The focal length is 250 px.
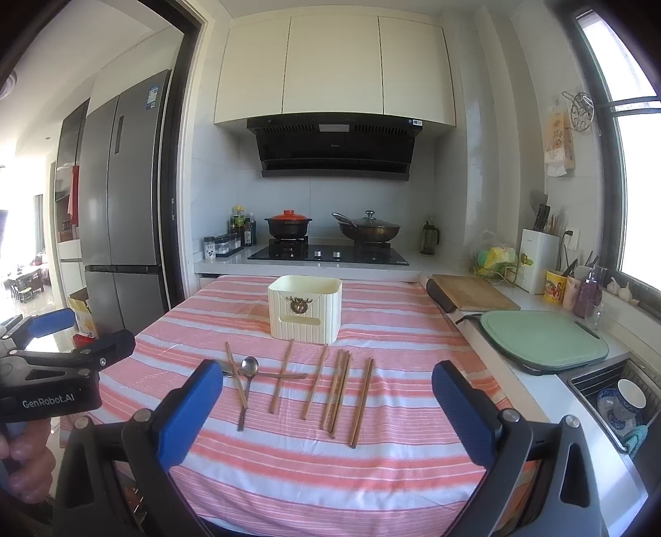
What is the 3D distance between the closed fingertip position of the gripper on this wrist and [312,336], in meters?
0.455

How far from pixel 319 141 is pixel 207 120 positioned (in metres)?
0.620

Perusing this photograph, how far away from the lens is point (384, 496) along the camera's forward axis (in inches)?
8.78

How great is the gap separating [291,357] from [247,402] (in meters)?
0.159

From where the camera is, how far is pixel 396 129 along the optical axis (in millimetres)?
1074

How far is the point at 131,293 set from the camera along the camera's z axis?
1.109 m

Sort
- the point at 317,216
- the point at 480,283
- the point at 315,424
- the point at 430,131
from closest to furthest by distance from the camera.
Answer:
1. the point at 315,424
2. the point at 480,283
3. the point at 430,131
4. the point at 317,216

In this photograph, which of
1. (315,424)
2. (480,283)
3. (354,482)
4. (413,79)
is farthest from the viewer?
(413,79)

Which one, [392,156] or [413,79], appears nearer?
[413,79]

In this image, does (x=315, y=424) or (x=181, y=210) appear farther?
(x=181, y=210)

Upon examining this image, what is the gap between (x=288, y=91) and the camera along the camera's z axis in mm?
986

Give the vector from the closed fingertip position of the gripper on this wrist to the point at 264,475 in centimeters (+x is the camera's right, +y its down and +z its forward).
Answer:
(-8.0, 20.4, 12.0)

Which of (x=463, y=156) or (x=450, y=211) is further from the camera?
(x=450, y=211)

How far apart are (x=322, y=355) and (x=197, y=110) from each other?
1.197m

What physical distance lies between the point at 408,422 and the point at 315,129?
52.72 inches

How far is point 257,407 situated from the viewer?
37.5cm

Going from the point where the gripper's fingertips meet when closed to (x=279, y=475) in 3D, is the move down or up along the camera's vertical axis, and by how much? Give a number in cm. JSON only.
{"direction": "down", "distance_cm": 20.4}

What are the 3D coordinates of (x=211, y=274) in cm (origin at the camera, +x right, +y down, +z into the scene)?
(-54.2, -5.0, 111.3)

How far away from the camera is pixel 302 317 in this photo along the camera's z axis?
0.565m

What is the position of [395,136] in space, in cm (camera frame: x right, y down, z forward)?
(37.8, -80.5, 117.0)

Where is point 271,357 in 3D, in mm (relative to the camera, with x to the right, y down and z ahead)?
(-117, 154, 518)

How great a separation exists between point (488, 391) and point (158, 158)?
142.5 centimetres

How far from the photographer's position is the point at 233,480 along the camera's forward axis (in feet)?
0.768

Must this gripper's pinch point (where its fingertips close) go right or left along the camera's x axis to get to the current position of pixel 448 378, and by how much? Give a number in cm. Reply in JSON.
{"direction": "right", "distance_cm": 5.3}

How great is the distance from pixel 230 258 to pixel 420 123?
1.159 metres

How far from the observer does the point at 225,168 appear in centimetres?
129.4

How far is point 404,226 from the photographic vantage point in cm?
151.8
